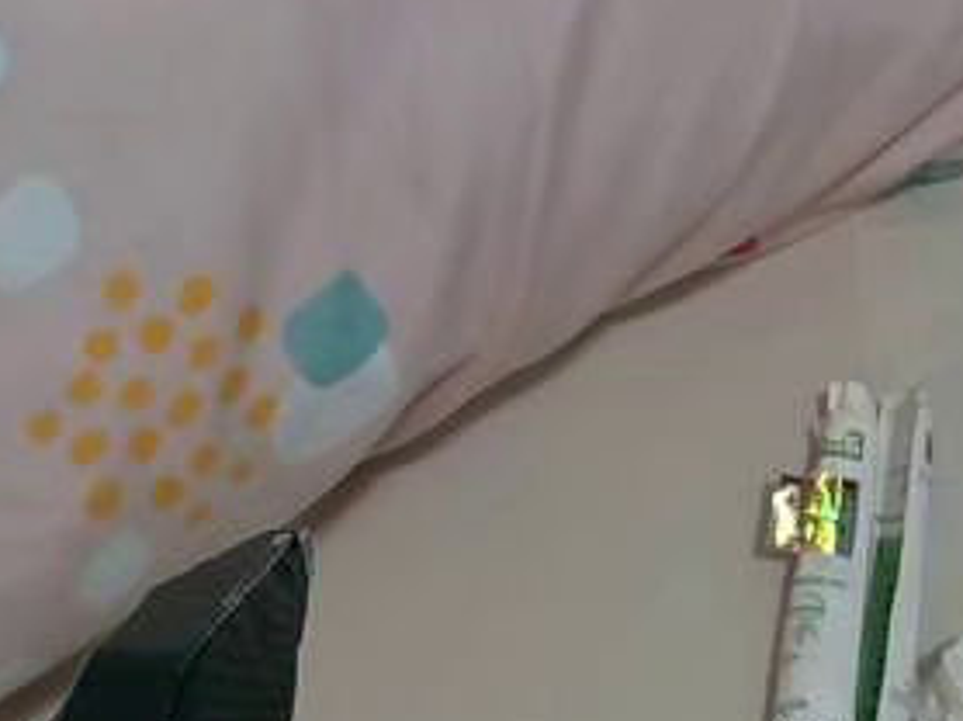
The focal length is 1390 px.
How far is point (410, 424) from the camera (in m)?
0.329
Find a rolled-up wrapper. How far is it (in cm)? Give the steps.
Position in the image: (833, 643)
Edge pixels: (776, 644), (918, 651)
Apparent size = √((918 - 776)² + (651 - 644)²) = 142 px
Actual size ≈ 3.5 cm
Depth = focal length · actual size / apparent size = 1390 · 3.5 / 142 = 34.3 cm
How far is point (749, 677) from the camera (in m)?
0.345
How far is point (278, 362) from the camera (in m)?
0.287
